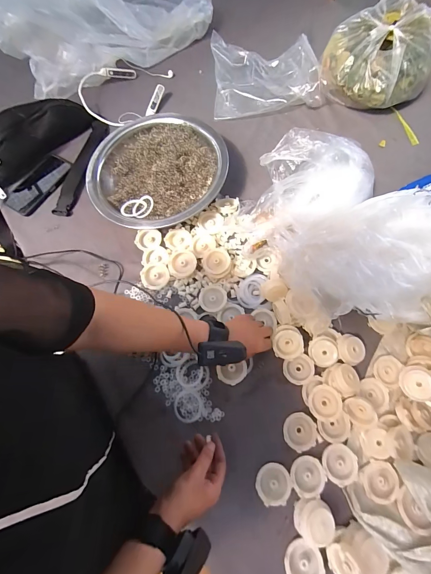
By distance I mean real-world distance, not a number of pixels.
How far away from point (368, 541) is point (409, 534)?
5.6 centimetres

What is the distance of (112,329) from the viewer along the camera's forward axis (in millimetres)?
369

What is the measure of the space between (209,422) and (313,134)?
1.876ft

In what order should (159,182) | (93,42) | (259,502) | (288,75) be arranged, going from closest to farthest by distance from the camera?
(259,502) < (159,182) < (288,75) < (93,42)

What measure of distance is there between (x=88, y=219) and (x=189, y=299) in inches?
12.15

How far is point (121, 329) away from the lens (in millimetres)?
376

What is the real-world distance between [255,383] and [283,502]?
6.79 inches

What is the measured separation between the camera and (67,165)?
71.1 cm

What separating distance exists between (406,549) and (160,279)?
0.549 metres

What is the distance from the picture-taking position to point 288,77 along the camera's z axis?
28.52 inches

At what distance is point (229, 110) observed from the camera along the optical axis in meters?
0.710

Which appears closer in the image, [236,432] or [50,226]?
[236,432]

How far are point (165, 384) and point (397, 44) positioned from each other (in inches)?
36.04

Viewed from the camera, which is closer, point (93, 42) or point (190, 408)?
point (190, 408)

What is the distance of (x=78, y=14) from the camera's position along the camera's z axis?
76.7 cm

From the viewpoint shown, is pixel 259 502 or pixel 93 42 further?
pixel 93 42

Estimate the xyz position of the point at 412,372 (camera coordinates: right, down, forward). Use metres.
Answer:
(0.337, 0.142, 0.474)

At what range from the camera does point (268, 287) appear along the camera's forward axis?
0.550 metres

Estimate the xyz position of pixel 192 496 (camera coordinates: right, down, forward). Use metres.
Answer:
(-0.027, 0.266, 0.402)

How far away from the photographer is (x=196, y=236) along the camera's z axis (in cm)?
61.7

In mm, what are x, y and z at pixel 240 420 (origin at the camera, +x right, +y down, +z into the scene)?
(46, 229, 523)

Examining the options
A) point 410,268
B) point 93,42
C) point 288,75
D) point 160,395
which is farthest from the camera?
point 93,42

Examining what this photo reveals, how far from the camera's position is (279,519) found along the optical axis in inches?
18.58
